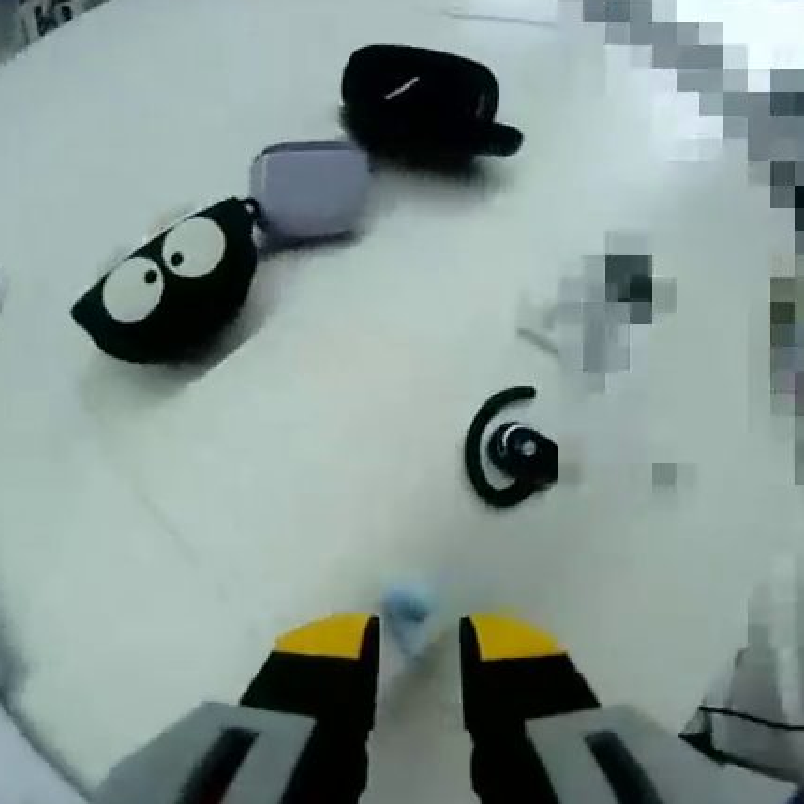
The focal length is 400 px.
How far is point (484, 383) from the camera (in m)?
0.160
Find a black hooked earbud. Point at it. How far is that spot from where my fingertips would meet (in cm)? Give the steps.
Where the fingertips would meet: pixel (409, 580), depth: about 12.4 cm
Black hooked earbud: pixel (523, 450), depth: about 14.2 cm
Forward = object depth - fingertip depth = 14.2 - 12.4 = 1.8 cm
Right of the fingertips: about 4.2 cm
Down from the fingertips: about -4.2 cm
Total distance = sqrt(forward^2 + right^2 + down^2) = sqrt(1.8^2 + 4.2^2 + (-4.2)^2) = 6.2 cm
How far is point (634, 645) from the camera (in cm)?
15.5
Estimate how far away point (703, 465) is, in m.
0.188
